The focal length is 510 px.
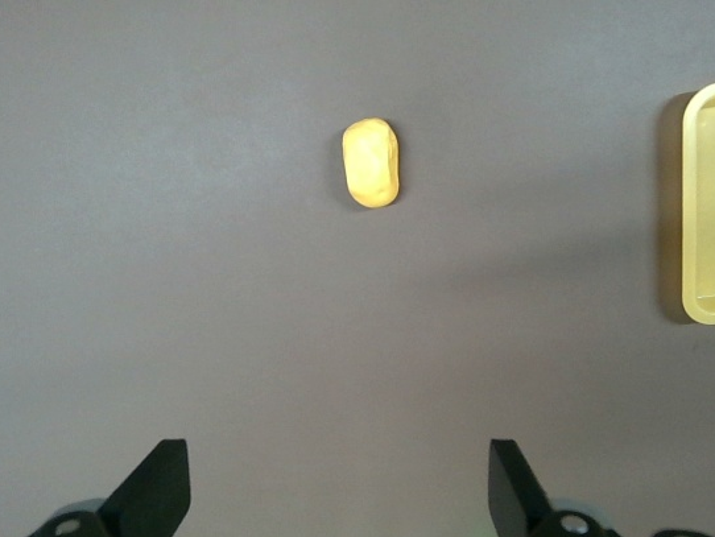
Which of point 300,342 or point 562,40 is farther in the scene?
point 300,342

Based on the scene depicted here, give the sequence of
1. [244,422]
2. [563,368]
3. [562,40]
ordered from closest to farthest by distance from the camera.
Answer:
[562,40] < [563,368] < [244,422]

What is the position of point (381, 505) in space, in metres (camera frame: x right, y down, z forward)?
(0.031, 0.305, 0.646)

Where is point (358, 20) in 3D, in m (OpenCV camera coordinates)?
(0.001, -0.261, 0.542)

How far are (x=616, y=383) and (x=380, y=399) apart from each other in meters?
0.283

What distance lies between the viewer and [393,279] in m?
0.593

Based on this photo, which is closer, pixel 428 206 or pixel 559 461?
pixel 428 206

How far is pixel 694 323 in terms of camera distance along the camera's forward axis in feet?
1.892

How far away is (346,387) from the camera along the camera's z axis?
2.036 ft

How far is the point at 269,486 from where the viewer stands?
0.652m

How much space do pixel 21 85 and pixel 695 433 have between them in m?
0.882

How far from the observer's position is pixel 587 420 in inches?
23.87

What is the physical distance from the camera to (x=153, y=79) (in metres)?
0.567

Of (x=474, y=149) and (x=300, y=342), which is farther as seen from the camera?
(x=300, y=342)

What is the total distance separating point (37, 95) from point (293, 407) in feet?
1.509

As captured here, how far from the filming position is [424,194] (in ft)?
1.881

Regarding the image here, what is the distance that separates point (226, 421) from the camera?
640 mm

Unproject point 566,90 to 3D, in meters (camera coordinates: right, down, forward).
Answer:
(0.223, -0.190, 0.541)

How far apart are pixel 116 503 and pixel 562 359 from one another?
0.567 meters

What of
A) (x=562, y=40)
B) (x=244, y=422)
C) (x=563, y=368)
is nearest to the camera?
(x=562, y=40)

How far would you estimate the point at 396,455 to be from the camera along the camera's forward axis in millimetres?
632

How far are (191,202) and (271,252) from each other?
4.18 inches

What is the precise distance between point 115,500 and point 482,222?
20.04 inches
